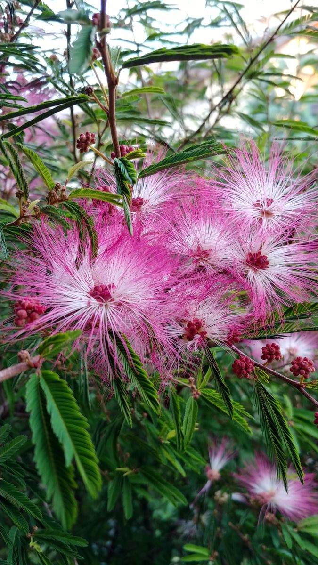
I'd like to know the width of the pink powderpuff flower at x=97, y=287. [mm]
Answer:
About 62 mm.
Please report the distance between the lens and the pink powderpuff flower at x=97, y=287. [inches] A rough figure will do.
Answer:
That's 9 in.
